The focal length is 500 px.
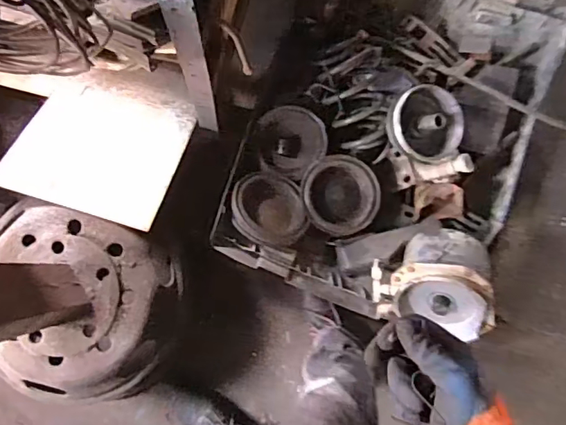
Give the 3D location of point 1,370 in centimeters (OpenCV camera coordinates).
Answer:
(-62.7, 35.0, 106.9)

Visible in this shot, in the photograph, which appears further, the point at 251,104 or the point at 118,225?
the point at 251,104

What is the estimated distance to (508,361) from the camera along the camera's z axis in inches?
57.76

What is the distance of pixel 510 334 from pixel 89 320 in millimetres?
1092

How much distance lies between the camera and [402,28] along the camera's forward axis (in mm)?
1376

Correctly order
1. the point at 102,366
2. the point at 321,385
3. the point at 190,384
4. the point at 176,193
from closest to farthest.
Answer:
the point at 321,385
the point at 102,366
the point at 176,193
the point at 190,384

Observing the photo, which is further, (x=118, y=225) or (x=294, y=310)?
(x=294, y=310)

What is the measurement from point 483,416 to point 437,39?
3.678ft

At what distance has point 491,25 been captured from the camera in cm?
134.9

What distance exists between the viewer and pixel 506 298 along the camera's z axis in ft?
4.788

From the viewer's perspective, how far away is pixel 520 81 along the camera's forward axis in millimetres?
1413

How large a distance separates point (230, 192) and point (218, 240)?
126 mm

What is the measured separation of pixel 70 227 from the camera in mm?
1085

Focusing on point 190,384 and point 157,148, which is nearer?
point 157,148

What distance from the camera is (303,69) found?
1354 millimetres

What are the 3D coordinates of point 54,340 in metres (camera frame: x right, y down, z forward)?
(-0.502, 0.280, 1.065)

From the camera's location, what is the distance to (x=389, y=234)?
1332mm

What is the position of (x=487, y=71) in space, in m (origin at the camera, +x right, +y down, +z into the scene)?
(0.521, -0.370, 1.370)

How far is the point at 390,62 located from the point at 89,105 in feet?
2.588

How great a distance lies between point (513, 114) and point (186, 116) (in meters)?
0.838

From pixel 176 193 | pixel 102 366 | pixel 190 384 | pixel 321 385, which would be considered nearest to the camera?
pixel 321 385

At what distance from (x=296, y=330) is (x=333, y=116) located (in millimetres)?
575

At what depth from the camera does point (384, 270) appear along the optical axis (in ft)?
4.096
